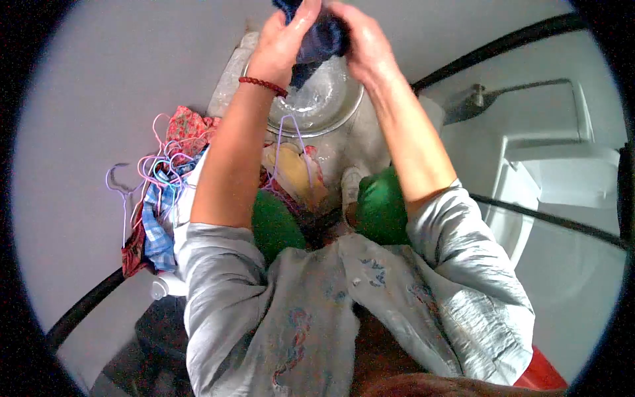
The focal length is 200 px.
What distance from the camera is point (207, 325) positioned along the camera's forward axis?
128 mm

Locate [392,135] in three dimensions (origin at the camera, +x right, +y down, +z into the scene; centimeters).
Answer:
(8.6, -7.2, 23.5)

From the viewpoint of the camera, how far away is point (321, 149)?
70.7cm

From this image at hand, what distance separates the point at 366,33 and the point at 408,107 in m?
0.10

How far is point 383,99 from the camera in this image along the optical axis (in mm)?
211

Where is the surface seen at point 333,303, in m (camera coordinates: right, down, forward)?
(0.011, 0.116, 0.193)

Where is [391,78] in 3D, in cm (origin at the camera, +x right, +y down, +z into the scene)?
(7.5, -12.6, 19.0)

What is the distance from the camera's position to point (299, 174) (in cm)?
64.3

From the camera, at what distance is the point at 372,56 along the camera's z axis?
0.575ft

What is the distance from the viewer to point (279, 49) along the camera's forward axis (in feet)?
0.53

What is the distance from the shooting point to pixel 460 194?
218 mm

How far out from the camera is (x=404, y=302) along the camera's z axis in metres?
0.18

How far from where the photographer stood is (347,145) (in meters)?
0.73
